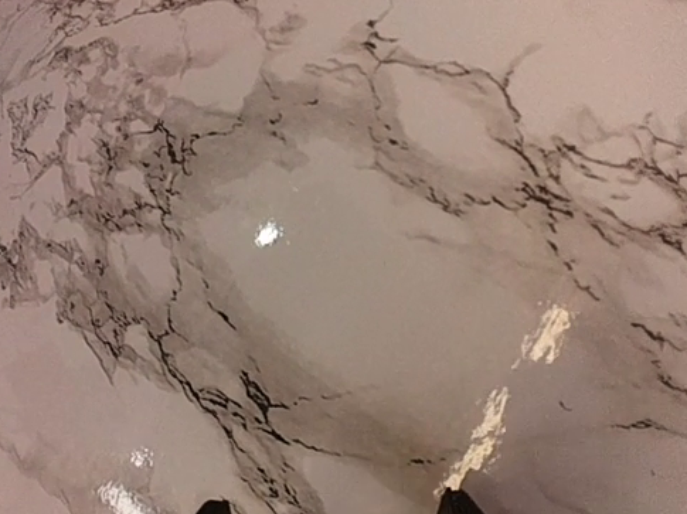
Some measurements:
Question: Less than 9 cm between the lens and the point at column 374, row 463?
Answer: no

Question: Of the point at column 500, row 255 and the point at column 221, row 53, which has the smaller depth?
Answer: the point at column 500, row 255

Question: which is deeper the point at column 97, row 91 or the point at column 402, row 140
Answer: the point at column 97, row 91

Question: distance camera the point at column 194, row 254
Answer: 15.4 cm

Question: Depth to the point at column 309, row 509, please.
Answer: 11.5 cm

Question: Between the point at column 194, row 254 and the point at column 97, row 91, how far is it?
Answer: 12.5 cm

